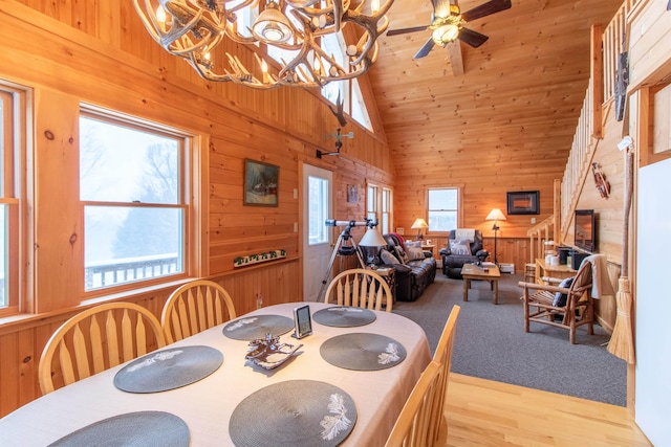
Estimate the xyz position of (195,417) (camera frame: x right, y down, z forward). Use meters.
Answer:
(-0.42, 0.58, 0.92)

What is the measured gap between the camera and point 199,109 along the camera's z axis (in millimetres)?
2521

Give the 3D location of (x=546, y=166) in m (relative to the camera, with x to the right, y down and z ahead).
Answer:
(4.55, -1.22, 6.60)

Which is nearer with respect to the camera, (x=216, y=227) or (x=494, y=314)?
(x=216, y=227)

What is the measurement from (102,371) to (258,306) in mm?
1920

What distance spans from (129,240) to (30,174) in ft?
2.26

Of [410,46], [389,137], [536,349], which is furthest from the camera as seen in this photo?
[389,137]

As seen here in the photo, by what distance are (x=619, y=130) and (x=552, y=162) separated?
12.4 feet

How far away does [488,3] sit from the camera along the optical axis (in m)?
2.64

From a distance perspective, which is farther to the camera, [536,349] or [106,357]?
[536,349]

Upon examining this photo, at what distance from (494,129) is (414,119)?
1.64 meters

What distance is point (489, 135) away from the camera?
6.54m

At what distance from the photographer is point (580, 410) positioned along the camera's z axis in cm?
201

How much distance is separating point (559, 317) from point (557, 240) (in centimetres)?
236

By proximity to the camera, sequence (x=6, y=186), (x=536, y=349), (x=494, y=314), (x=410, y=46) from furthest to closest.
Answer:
(x=410, y=46) > (x=494, y=314) > (x=536, y=349) > (x=6, y=186)

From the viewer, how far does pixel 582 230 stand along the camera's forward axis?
4172 mm

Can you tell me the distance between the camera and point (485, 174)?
281 inches

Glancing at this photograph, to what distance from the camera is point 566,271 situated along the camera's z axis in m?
3.92

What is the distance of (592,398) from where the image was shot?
7.11 ft

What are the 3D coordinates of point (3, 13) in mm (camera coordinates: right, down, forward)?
(-1616, -1026, 1493)

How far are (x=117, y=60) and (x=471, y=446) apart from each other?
124 inches

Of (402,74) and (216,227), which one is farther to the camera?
(402,74)

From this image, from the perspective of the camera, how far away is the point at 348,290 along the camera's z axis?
2.27 meters
